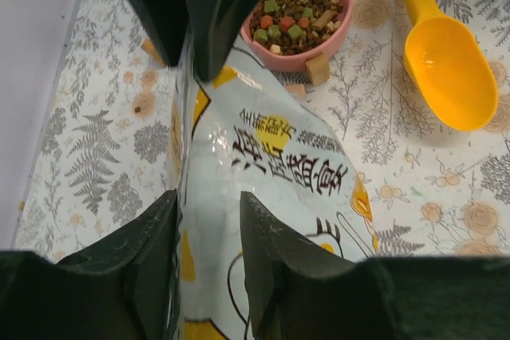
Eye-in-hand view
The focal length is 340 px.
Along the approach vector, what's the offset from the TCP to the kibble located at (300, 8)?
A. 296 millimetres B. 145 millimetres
A
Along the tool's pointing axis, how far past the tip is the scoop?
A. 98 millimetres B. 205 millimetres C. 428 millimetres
B
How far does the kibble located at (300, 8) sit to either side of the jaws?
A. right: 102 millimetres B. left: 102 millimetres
A
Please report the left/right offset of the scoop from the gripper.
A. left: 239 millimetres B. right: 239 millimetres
B
